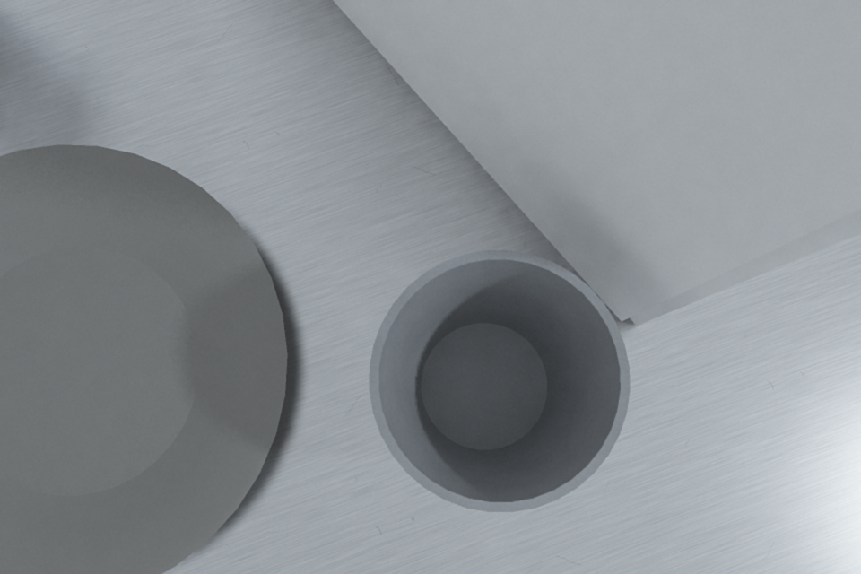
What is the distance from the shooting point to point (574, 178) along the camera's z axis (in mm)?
281

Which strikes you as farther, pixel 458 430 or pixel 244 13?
pixel 244 13

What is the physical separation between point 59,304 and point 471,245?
17.1cm

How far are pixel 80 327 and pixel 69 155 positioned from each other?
0.069 m

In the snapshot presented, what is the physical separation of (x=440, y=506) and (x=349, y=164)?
0.146 m

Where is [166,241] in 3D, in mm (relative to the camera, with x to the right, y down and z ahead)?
(-107, -18, 355)

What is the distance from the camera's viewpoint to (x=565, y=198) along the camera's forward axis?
30.4cm

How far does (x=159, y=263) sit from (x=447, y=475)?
15.5 centimetres

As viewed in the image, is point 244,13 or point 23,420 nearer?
point 23,420

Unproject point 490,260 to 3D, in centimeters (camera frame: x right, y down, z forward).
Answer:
(1.9, -0.8, 27.8)

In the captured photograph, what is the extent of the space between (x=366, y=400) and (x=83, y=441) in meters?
0.114

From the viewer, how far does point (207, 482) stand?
13.25 inches

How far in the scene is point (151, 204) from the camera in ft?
1.155

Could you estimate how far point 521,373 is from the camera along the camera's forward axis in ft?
1.157

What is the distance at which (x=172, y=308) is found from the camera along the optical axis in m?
0.357

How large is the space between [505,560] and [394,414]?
100mm

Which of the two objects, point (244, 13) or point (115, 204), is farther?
point (244, 13)

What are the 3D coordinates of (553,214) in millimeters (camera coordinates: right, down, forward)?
(47, -27, 330)

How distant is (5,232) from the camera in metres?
0.356

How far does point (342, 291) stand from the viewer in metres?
0.362

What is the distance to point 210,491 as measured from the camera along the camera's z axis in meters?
0.334
